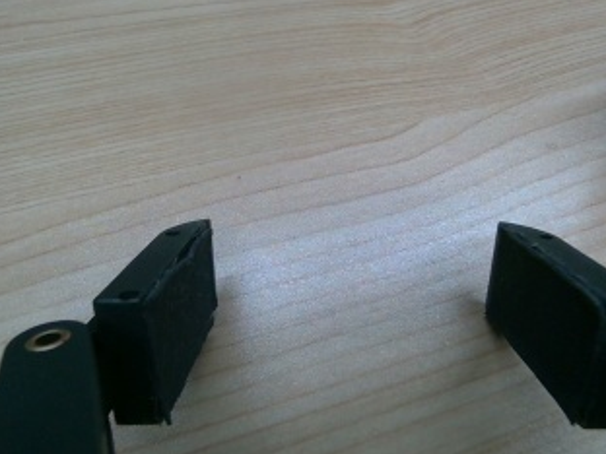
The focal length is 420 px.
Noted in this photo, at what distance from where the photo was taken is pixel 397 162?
130mm

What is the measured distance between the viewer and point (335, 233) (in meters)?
0.118

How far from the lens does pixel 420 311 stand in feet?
0.352

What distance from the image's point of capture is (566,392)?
0.226 feet

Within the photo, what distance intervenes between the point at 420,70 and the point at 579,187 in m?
0.065

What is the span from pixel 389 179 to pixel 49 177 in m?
0.103

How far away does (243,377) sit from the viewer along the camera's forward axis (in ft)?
0.329

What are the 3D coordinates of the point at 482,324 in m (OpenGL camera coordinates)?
(0.045, -0.025, -0.105)

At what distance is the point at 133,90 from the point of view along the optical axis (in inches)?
5.76

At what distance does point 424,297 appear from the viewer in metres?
0.109

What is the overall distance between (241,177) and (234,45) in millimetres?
60

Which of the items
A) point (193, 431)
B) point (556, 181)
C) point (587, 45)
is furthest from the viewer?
point (587, 45)

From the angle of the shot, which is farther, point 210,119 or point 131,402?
point 210,119

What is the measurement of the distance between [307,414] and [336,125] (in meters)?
0.087

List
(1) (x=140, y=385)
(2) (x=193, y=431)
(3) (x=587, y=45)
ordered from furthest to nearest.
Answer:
(3) (x=587, y=45), (2) (x=193, y=431), (1) (x=140, y=385)

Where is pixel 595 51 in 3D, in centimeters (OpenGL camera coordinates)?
(10.9, 6.6, -15.4)

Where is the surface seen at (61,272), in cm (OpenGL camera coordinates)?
(-6.5, -1.2, -11.4)

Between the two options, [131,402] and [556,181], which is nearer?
[131,402]

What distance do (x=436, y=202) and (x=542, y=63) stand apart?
77 mm

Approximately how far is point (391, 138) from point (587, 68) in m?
0.082

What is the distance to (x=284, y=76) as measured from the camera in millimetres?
148

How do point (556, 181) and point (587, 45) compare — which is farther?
point (587, 45)

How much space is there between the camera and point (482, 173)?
12.7 cm
